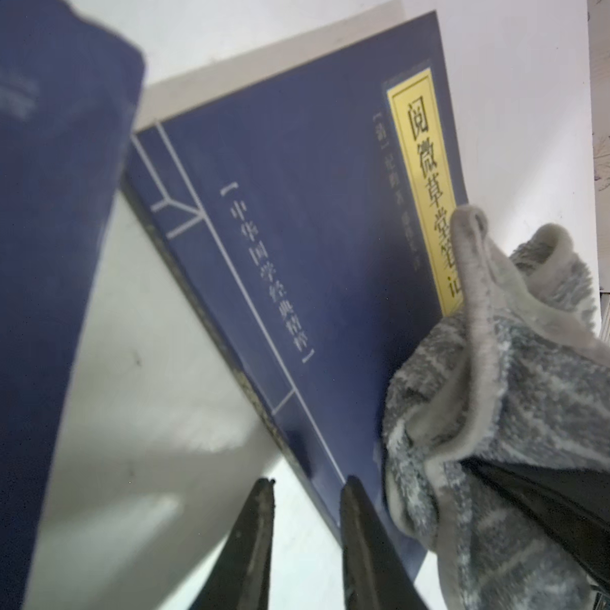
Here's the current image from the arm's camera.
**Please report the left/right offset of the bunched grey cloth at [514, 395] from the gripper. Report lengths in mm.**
68 right

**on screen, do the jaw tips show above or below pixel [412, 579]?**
above

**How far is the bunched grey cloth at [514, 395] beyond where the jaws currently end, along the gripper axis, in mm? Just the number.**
27

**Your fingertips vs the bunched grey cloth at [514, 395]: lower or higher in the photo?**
lower

